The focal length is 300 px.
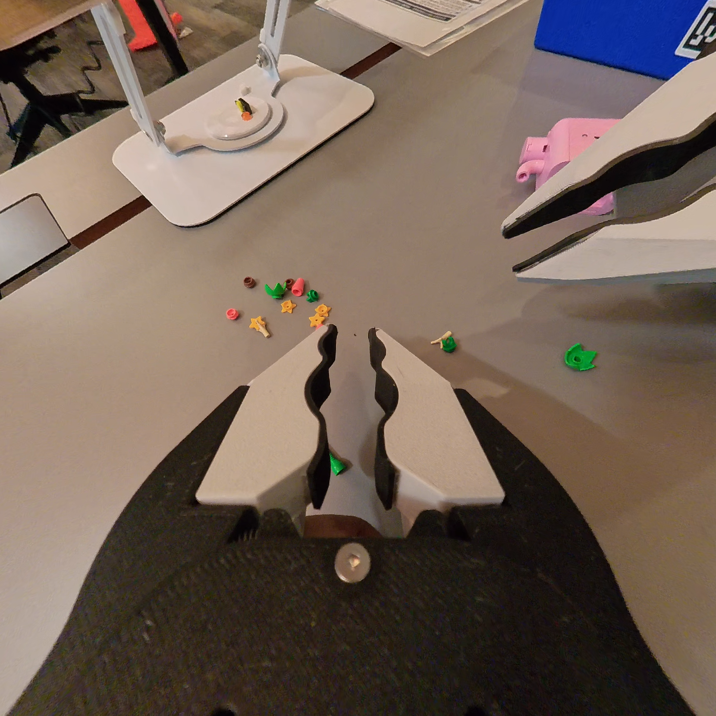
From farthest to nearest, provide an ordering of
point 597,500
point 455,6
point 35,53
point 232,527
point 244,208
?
1. point 35,53
2. point 455,6
3. point 244,208
4. point 597,500
5. point 232,527

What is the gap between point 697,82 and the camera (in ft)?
0.28

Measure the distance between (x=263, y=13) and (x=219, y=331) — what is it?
9.690 ft

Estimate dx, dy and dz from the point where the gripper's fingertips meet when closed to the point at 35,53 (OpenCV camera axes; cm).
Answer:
(-130.9, -122.3, 106.8)

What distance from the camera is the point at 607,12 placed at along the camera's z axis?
0.24 metres

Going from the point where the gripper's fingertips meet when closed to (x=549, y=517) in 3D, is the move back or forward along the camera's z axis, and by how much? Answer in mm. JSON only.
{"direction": "back", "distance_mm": 92}

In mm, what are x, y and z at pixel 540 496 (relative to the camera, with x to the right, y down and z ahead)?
(39, 30, 64)

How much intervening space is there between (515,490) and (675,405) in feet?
0.49

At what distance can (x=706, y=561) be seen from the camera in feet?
0.41

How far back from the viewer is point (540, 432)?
0.15 metres

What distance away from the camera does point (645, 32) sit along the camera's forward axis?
237 millimetres

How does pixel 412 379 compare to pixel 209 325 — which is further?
pixel 209 325

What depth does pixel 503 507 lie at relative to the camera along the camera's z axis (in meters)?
0.06

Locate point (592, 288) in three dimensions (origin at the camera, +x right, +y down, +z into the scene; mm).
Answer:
(141, -42, 182)

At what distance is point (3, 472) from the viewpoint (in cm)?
17.6

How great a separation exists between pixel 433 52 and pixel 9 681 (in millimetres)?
543

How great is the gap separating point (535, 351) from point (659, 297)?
8.1 cm

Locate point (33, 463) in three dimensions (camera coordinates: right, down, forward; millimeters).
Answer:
(-190, 62, 176)

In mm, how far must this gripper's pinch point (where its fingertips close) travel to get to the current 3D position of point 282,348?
61

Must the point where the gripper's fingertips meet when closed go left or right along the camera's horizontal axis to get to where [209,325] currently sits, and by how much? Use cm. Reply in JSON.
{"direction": "left", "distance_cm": 10.0}

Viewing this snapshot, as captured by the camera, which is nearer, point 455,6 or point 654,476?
point 654,476

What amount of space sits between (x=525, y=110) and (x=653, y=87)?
0.337 feet

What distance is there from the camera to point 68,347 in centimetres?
20.8

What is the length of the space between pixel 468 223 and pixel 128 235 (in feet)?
0.89

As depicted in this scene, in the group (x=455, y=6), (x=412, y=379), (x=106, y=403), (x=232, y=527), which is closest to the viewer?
(x=232, y=527)

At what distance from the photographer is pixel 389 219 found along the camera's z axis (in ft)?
0.73

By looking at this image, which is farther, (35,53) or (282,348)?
(35,53)
